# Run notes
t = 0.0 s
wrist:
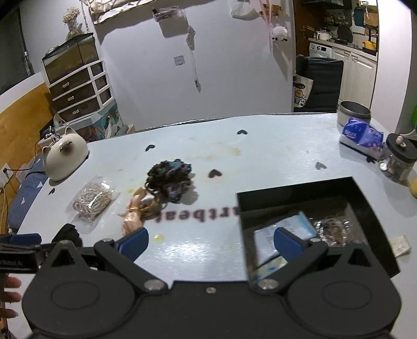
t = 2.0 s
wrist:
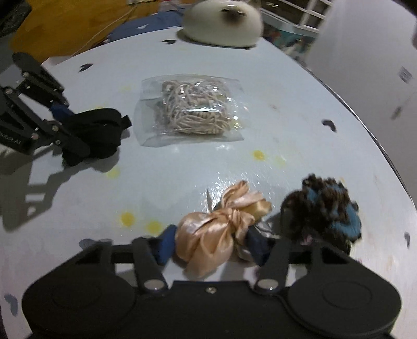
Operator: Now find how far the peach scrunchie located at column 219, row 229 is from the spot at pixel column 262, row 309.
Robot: Roughly 82mm.
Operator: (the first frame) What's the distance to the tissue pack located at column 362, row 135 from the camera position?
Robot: It's roughly 369mm from the lens.
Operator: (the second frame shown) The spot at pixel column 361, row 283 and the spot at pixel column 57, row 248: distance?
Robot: Best guess: 233mm.
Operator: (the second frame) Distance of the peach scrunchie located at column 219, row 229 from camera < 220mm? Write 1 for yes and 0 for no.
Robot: 1
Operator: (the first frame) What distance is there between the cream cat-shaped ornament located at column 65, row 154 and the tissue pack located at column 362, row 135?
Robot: Best guess: 835mm.
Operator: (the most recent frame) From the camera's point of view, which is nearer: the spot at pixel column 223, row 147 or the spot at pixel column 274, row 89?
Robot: Going with the spot at pixel column 223, row 147.
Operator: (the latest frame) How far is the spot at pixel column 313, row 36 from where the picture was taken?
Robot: Around 687mm.
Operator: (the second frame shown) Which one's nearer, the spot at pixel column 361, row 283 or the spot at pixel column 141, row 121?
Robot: Going with the spot at pixel column 361, row 283.
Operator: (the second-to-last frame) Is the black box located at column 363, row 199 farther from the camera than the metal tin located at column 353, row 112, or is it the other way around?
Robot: The metal tin is further.
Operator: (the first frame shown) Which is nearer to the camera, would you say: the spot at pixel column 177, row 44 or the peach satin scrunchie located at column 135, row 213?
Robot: The peach satin scrunchie located at column 135, row 213, I think.
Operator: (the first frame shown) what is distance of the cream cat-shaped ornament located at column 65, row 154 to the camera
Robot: 466mm, roughly.
